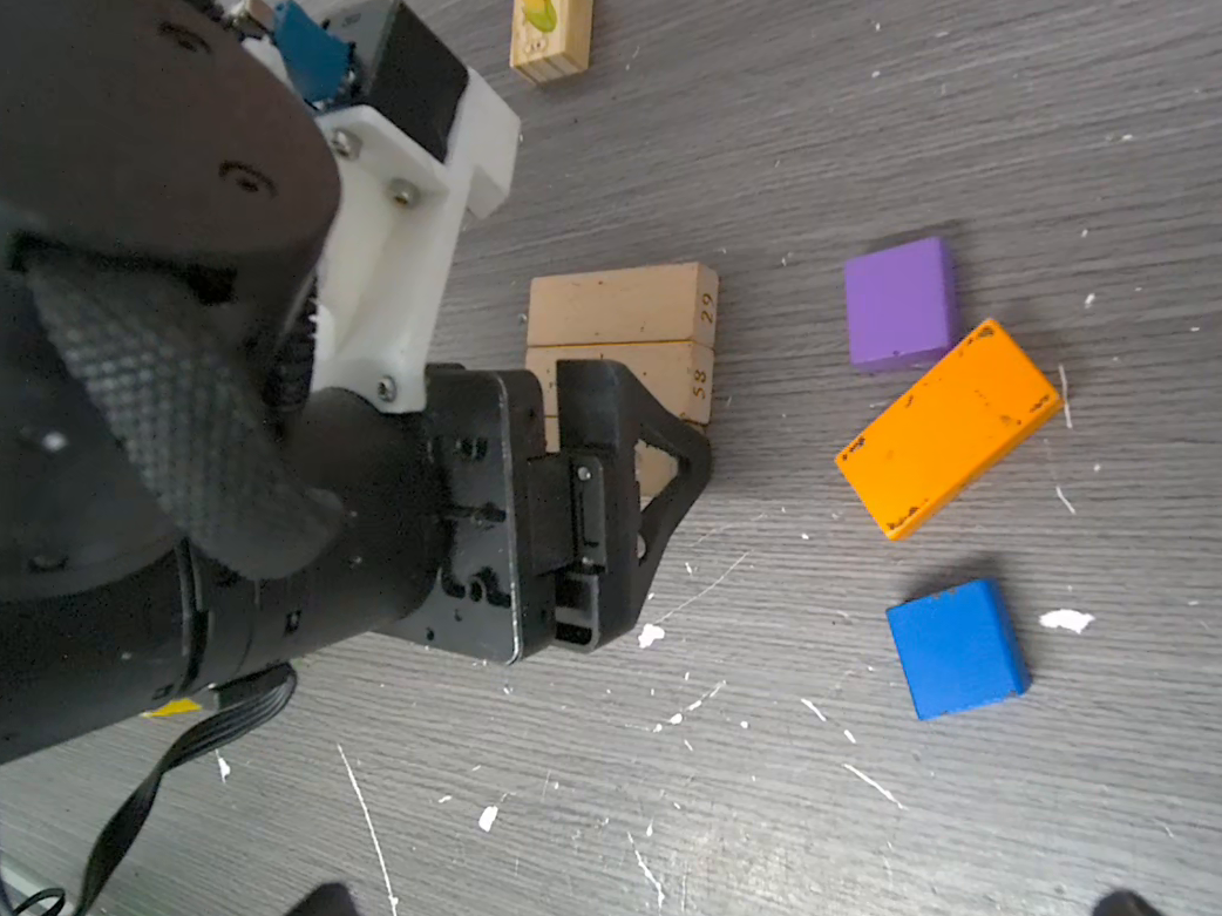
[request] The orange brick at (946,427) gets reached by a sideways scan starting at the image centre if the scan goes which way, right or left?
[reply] right
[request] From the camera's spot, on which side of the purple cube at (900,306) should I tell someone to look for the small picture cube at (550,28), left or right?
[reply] left
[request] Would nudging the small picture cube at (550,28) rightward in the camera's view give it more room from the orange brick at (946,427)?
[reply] no
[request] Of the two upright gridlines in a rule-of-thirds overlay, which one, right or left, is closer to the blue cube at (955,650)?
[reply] right
